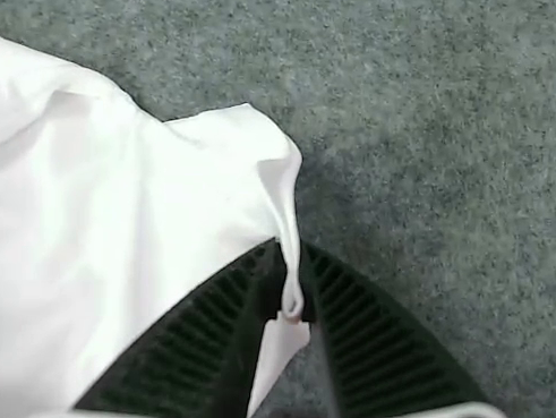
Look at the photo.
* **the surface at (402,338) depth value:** 3.9 inches
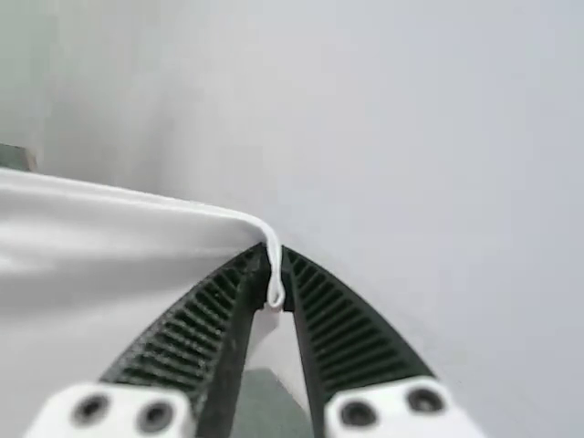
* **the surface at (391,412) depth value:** 2.9 inches
